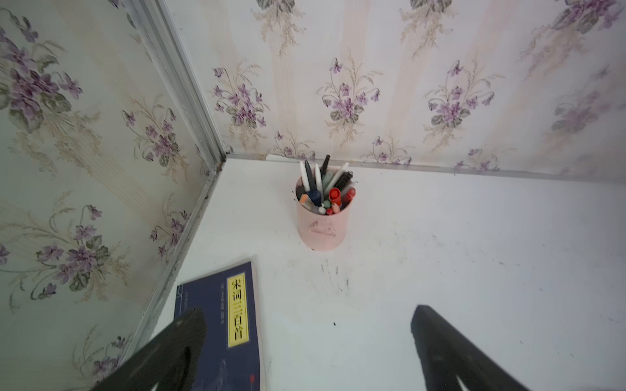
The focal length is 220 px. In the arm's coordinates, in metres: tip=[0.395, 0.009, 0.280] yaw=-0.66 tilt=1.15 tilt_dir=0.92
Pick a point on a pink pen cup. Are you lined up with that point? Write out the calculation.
Pink pen cup: at (322, 230)
Going straight down, the gripper lands at: (313, 360)
Gap right in the picture ≈ 0.018 m
Gap up in the picture ≈ 0.146 m
Picture right, in the arm's axes = (cos(yaw), sin(yaw)) = (cos(-0.66), sin(-0.66)) = (0.790, -0.613)
Picture up, in the arm's axes = (-sin(yaw), cos(yaw)) = (0.613, 0.790)
Move = gap right × picture right + gap up × picture up = 0.018 × (0.790, -0.613) + 0.146 × (0.613, 0.790) = (0.104, 0.104) m
New position = tip + move = (0.395, 0.009) + (0.104, 0.104) = (0.499, 0.113) m
Length of the move = √(0.104² + 0.104²) = 0.147 m
Lined up (within 0.02 m)? 0.147 ≥ 0.02, so no
